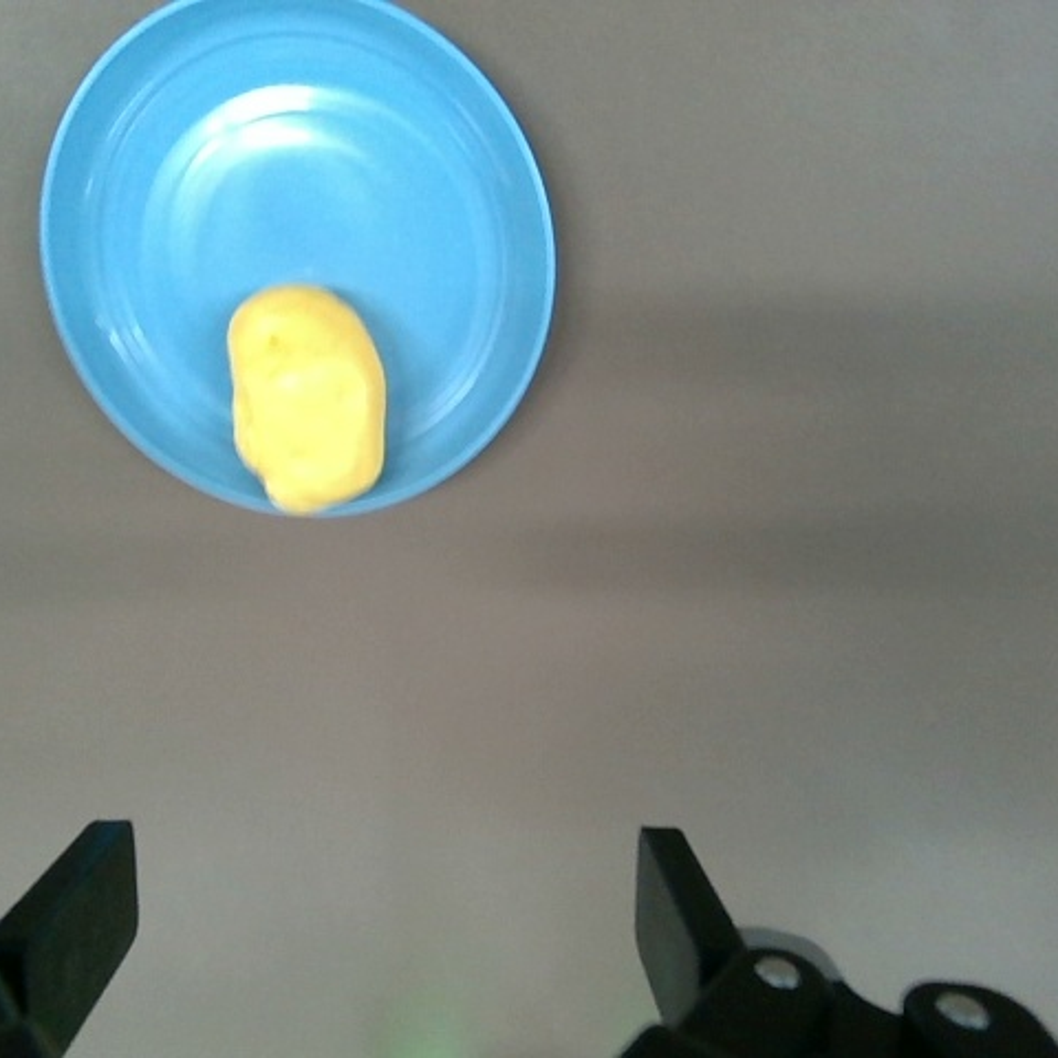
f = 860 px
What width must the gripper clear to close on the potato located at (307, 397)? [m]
I'd say 0.060 metres.
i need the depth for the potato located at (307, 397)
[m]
Depth: 0.318 metres.
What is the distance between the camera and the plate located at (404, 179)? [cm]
Maybe 33.4 centimetres.
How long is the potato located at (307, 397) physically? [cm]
Maybe 9.1 centimetres.
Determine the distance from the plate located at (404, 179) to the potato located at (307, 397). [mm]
Close to 97 millimetres.
